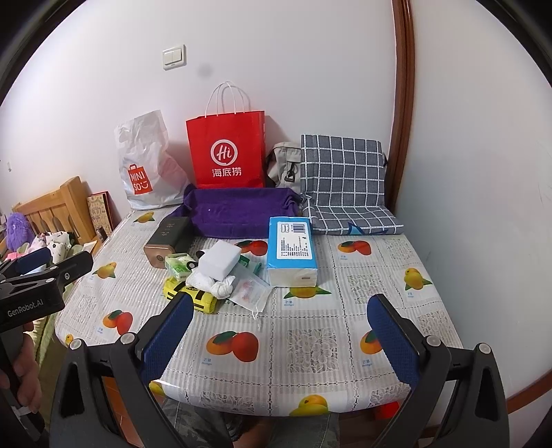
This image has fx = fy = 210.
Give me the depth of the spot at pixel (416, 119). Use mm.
546 mm
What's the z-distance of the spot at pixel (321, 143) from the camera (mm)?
560 mm
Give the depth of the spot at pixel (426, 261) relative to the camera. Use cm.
57.7 cm
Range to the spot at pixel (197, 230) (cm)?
50.8 cm
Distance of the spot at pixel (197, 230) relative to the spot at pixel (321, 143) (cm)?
41.4 cm
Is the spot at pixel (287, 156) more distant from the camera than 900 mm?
no
